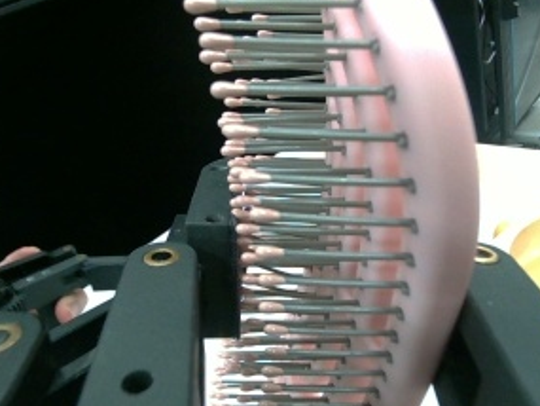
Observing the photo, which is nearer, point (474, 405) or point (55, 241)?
point (474, 405)

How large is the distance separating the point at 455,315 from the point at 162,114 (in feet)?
3.820

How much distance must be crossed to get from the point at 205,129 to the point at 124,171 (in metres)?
0.270

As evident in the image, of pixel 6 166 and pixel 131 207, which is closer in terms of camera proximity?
pixel 6 166

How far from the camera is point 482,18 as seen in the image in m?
1.342

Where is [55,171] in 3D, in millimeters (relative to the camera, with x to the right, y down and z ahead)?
(-543, -79, 1035)

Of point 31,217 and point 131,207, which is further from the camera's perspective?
point 131,207

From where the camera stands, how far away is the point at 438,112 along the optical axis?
0.056 metres

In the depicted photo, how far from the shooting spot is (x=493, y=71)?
1435 mm

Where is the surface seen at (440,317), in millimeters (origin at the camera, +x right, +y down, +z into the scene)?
(27, 18, 66)

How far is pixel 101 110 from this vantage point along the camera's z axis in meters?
1.055

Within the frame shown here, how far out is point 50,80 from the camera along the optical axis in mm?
971

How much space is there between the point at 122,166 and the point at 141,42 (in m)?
0.329

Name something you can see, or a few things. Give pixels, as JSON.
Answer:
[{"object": "bristles", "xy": [292, 221]}]

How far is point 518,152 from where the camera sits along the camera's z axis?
464mm

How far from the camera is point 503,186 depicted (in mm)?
404

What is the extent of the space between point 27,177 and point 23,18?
366 mm

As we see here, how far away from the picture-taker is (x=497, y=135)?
5.310ft
